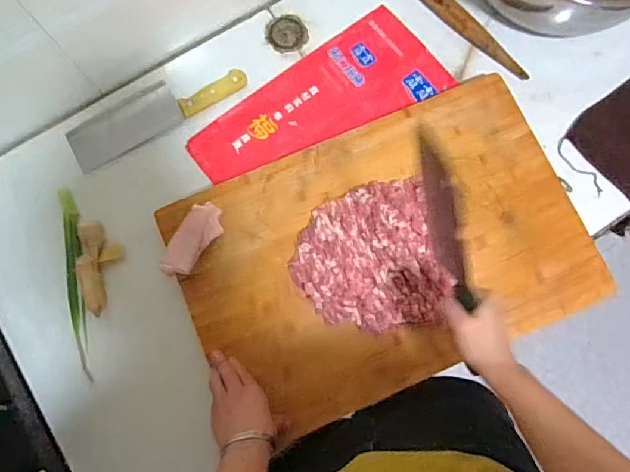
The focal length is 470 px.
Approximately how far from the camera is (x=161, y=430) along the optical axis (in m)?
0.68

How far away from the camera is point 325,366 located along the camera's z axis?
2.131ft

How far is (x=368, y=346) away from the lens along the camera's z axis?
65.5 centimetres

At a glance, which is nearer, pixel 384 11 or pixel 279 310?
pixel 279 310

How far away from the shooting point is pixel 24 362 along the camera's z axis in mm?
682

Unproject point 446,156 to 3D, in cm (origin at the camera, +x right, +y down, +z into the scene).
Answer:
(19.4, -11.8, 69.3)

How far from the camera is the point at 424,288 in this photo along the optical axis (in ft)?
2.10

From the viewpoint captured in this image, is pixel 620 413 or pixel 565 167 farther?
pixel 620 413

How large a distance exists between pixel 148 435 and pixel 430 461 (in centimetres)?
41.0

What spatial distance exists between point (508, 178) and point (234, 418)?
19.80 inches

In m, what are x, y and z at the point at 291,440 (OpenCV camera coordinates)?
(-0.030, 0.269, 0.624)

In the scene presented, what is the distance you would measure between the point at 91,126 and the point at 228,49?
249 mm

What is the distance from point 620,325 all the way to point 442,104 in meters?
1.00

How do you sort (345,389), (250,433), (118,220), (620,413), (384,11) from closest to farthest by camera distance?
1. (250,433)
2. (345,389)
3. (118,220)
4. (384,11)
5. (620,413)

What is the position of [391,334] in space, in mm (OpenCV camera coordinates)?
(106, 138, 655)

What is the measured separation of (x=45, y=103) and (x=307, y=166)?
678mm

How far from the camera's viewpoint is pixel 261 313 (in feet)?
2.17

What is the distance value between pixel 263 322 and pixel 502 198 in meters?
0.39

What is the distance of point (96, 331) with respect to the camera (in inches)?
26.87

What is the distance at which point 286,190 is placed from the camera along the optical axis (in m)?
0.69

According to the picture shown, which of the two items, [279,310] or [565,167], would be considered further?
[565,167]

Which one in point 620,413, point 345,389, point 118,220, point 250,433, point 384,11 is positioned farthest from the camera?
point 620,413

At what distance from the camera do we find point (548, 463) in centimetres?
42.0
